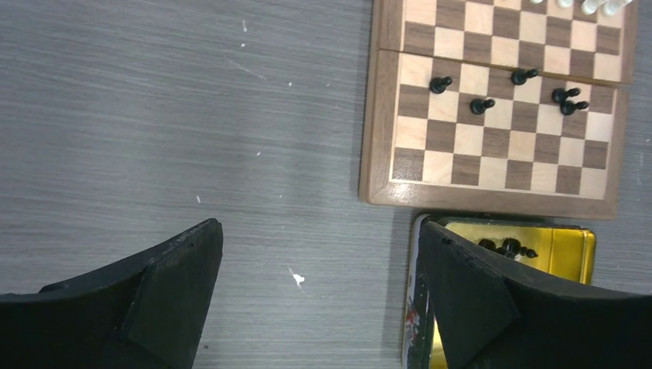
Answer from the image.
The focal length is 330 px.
For the board at (519, 159), the width is one hundred forty-three millimetres.
The depth of the pawn at (480, 104) is three hundred nineteen millimetres.
Along the camera's viewing axis, the board at (519, 159) is three hundred thirty-eight millimetres out.
